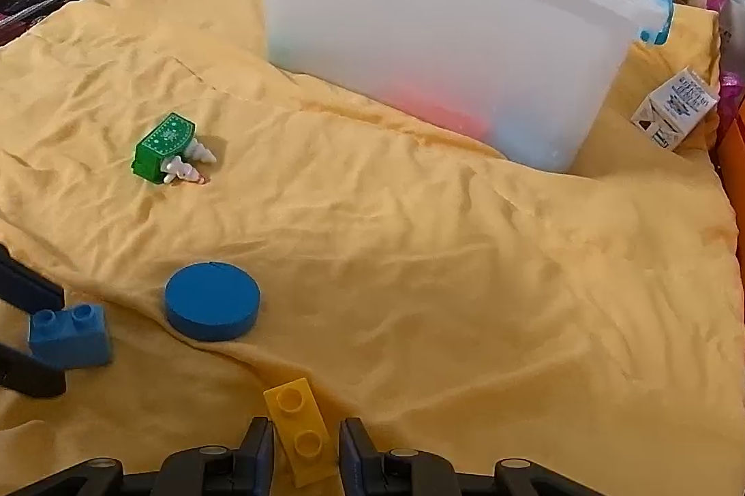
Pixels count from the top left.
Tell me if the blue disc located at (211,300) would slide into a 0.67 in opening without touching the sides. no
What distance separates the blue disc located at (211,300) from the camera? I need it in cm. Approximately 20.3 cm.
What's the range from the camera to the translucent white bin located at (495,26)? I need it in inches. Around 9.4 in.
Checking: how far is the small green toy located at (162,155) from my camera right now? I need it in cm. 24.8 cm or so.
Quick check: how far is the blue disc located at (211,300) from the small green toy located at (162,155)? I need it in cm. Best guess: 9.7 cm.
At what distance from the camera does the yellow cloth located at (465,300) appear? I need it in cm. I'd say 22.2 cm.
